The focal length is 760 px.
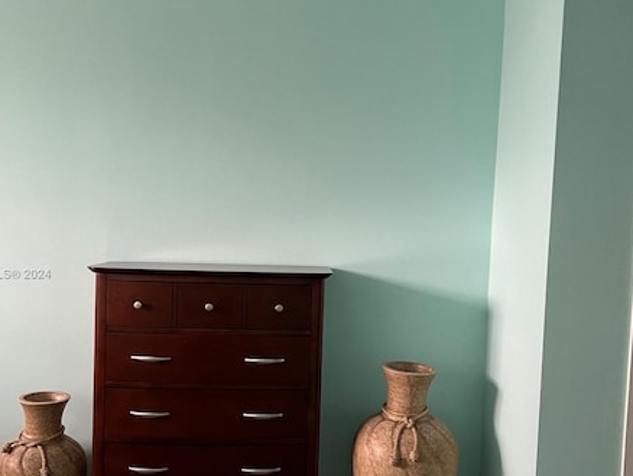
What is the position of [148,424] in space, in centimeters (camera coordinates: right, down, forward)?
(-65, 72, 291)

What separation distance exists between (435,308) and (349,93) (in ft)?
3.33

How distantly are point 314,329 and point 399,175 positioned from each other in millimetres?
832

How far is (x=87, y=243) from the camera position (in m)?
3.31

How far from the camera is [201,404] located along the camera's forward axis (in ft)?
9.57

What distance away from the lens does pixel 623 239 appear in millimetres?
2594

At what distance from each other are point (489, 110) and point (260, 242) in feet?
3.76

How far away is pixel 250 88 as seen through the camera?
3317 mm

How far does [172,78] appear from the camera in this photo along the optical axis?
3308 mm

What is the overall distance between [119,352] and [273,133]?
3.73ft

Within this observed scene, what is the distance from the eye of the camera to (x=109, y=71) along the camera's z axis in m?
3.30

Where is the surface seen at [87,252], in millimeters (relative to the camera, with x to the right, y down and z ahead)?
(-992, 64, 3313)

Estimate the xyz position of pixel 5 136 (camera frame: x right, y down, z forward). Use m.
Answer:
(-1.33, -0.43, 3.30)

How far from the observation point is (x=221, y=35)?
10.9 feet

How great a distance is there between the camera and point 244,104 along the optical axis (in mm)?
3318

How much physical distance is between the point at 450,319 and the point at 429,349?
0.16m

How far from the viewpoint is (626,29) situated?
2.58 m

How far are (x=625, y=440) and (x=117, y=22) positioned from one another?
8.54 ft
